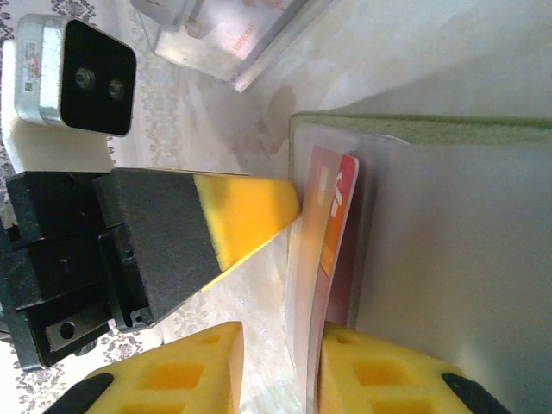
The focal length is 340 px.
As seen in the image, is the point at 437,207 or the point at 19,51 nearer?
the point at 437,207

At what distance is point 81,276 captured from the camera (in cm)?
12.3

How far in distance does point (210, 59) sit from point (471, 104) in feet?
0.408

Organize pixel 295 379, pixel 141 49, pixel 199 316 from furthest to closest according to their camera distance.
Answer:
pixel 141 49 > pixel 199 316 > pixel 295 379

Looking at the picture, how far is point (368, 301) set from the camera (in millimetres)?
111

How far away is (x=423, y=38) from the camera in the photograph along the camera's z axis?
87 mm

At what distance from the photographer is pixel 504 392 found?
0.244ft

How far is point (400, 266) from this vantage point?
96 millimetres

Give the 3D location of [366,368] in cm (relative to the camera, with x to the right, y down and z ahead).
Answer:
(1.9, 3.3, 7.0)

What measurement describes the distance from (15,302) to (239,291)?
0.457 feet

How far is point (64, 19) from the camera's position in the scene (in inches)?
5.11

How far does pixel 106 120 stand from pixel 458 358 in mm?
163

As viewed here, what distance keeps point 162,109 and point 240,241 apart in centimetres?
30.7

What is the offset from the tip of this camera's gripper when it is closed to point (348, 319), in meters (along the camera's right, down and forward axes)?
(0.025, 0.002, 0.024)

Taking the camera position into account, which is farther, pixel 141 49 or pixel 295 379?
pixel 141 49

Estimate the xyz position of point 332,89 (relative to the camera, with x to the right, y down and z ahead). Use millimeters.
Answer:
(20, -43, 121)

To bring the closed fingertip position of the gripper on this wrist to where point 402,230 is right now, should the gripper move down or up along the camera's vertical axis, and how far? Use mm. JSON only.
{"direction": "up", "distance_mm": 30}

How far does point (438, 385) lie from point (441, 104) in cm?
6.5

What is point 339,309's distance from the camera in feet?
0.384

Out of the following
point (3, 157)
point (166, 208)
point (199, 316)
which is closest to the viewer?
point (166, 208)

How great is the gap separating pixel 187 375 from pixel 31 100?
0.129 m

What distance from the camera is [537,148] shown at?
0.066 metres

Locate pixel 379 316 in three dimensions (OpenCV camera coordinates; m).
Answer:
(0.033, 0.034, 0.108)

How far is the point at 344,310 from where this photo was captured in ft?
0.383

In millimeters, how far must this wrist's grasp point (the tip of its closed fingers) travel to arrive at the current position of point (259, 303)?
116

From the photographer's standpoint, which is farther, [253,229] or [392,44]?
[253,229]

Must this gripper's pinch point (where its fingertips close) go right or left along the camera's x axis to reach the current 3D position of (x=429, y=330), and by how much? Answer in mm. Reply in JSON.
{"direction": "right", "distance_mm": 40}
